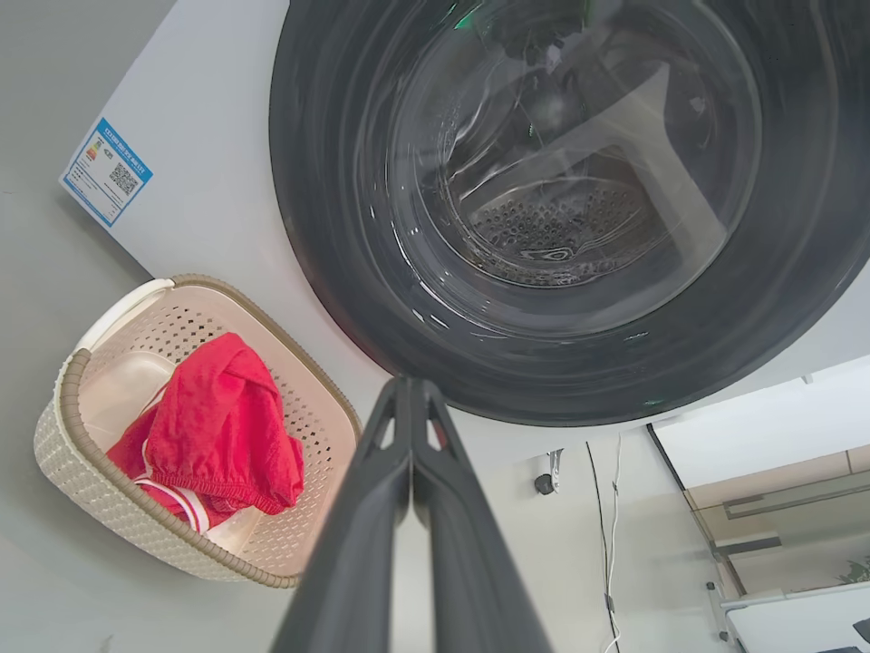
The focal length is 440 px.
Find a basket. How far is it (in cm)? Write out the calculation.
Position in the image: (182, 309)
Edge pixels: (142, 549), (261, 311)
Span in the image = sqrt((261 - 142)^2 + (549 - 311)^2) = 266 px
Actual span ≈ 24.0 cm
Depth = focal length * actual span / span in the image = 440 * 24.0 / 266 = 39.7 cm
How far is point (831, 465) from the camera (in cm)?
292.2
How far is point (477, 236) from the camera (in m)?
0.445
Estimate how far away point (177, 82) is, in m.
0.374
